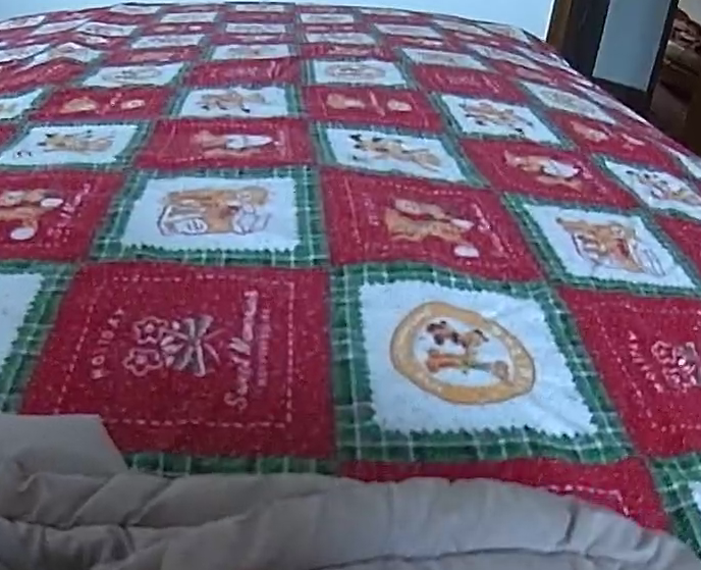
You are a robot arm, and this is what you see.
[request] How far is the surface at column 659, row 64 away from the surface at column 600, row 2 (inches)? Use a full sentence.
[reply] A string stretched from the surface at column 659, row 64 to the surface at column 600, row 2 would measure 26.8 in.
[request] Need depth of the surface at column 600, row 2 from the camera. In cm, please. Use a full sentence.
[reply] The range from the camera to the surface at column 600, row 2 is 324.9 cm.
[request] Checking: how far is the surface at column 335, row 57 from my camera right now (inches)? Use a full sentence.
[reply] Looking through the camera, the surface at column 335, row 57 is about 24.1 in away.
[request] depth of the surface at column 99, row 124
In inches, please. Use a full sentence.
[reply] From the viewpoint of this photo, the surface at column 99, row 124 is 15.6 in away.
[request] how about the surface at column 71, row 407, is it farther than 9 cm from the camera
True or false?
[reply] true
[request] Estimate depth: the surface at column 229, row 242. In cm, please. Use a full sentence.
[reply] From the lens, the surface at column 229, row 242 is about 26.5 cm away.
